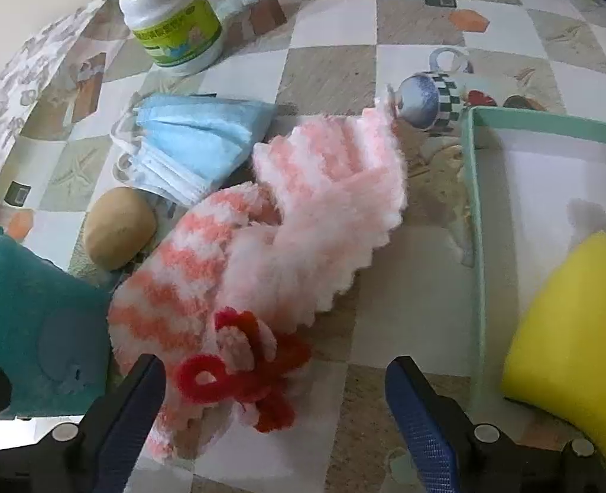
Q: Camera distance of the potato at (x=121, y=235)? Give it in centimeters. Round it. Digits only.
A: 19
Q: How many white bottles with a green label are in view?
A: One
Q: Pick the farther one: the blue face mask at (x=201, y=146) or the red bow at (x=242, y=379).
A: blue face mask
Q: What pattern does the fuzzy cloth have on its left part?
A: Pink and white stripes
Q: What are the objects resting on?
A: A table with a checkered covering
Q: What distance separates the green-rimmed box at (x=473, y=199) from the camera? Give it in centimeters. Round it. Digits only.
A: 14
